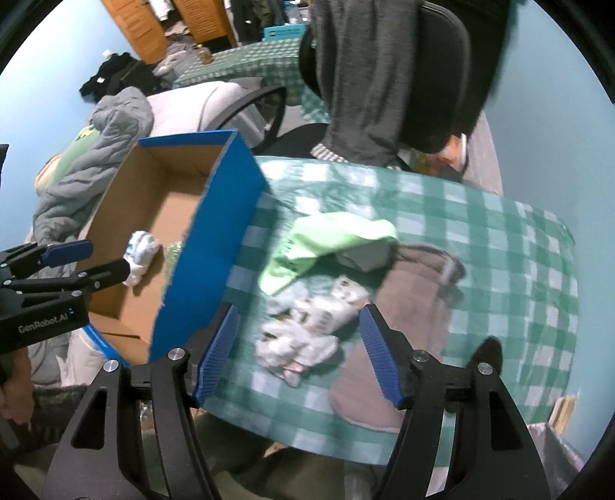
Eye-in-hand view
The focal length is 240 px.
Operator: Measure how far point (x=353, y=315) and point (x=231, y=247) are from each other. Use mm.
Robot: 170 millimeters
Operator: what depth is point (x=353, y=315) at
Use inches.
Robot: 9.3 inches
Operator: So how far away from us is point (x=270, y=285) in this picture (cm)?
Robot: 28.9 centimeters
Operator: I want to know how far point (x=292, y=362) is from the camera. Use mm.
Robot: 234 millimeters
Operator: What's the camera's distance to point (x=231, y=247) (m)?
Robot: 0.295 meters
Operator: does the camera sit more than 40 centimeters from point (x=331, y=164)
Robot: no
